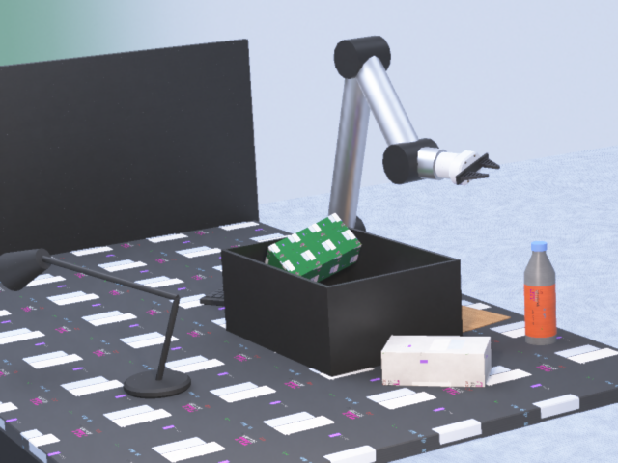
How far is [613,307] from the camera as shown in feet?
19.89

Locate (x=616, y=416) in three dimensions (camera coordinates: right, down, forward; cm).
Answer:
(91.9, 55.3, 491.7)

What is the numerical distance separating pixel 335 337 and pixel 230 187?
53.20 inches

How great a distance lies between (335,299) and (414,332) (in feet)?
0.65

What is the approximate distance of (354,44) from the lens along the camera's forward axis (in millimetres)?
3423

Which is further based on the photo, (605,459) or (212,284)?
(605,459)

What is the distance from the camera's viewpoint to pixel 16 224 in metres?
4.02

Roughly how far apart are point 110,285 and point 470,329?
0.92 metres

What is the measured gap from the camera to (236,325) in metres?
3.30

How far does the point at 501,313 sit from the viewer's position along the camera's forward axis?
3358 millimetres

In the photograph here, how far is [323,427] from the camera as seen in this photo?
9.016ft

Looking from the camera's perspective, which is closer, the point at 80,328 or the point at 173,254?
the point at 80,328

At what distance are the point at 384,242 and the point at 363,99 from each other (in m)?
0.34

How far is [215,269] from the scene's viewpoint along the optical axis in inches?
151.38

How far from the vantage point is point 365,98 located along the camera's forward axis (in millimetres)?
3424

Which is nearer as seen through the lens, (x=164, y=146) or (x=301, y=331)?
(x=301, y=331)

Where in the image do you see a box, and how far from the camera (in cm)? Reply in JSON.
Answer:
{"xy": [316, 250], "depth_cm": 326.1}

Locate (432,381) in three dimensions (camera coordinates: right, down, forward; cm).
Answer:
(21.9, 26.7, 292.8)
